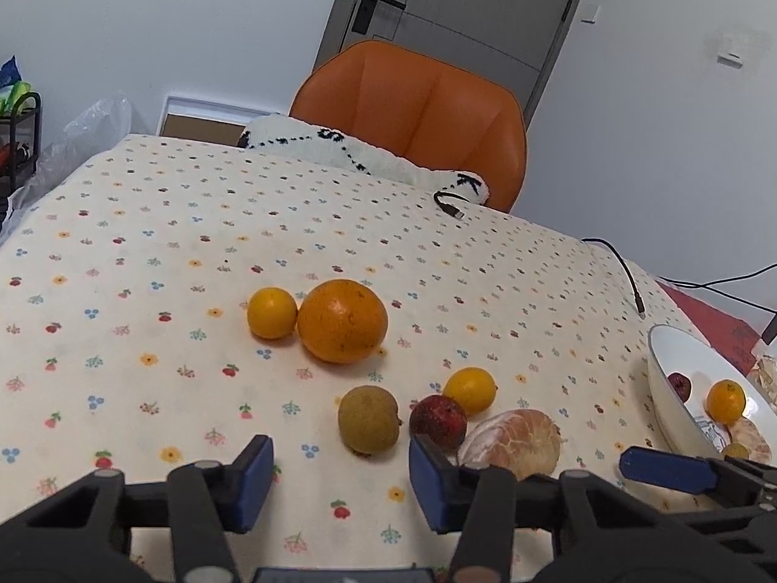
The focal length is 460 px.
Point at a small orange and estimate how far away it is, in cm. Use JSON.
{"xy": [272, 310], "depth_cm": 21.6}
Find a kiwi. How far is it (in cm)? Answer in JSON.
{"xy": [367, 410], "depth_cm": 17.9}
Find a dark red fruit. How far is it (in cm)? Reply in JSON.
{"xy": [439, 418], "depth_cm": 19.3}
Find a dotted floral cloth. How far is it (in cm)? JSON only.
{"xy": [100, 343], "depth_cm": 18.8}
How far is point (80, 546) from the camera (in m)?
0.06
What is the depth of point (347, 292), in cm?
21.4
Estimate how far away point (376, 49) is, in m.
0.83
